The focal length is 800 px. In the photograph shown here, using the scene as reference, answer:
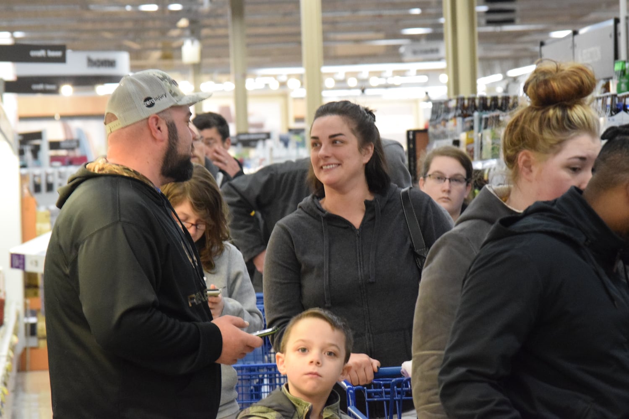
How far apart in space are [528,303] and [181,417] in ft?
3.31

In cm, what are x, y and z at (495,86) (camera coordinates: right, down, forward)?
(658, -448, 2900)

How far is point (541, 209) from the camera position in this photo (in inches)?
67.7

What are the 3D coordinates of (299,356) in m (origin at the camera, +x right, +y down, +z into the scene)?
(-0.05, 0.47, 2.57)

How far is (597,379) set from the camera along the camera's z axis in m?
1.60

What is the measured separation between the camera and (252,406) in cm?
249

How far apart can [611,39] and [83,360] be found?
4.59 metres

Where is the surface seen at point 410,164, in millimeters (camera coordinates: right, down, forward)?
(855, -402, 7105)

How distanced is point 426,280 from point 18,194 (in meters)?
6.82

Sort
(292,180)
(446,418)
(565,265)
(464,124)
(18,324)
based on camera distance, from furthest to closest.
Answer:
(18,324), (464,124), (292,180), (446,418), (565,265)

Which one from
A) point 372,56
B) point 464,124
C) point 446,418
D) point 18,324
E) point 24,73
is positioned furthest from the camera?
point 372,56

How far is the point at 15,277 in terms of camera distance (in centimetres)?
796

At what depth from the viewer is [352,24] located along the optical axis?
20156 millimetres

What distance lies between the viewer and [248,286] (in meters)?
3.34

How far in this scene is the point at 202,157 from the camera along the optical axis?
527 cm

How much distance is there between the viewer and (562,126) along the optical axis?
2.03 m

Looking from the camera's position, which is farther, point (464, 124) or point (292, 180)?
point (464, 124)

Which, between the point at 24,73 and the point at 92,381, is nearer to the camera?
the point at 92,381

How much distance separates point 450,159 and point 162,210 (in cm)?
249

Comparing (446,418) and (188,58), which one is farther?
(188,58)

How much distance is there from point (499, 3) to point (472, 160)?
12053mm

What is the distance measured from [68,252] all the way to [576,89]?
1394mm

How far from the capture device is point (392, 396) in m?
2.53
